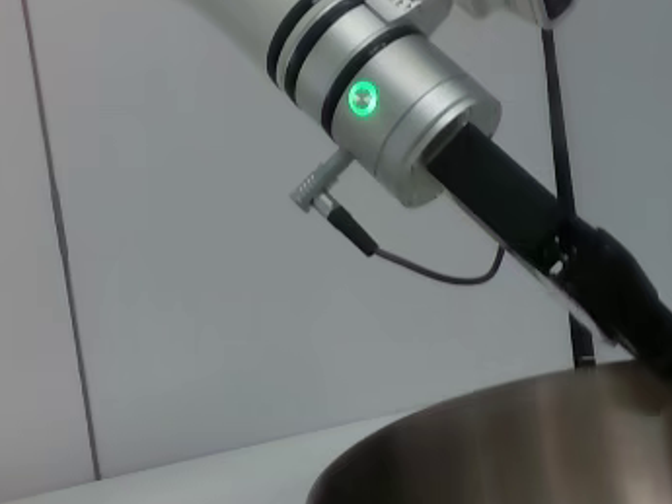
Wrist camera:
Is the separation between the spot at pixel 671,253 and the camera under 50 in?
Yep
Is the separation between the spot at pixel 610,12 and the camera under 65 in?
Yep
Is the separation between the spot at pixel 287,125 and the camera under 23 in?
Nope
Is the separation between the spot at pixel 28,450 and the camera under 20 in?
Nope
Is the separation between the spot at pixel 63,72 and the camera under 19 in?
Nope
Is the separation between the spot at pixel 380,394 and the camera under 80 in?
Yep
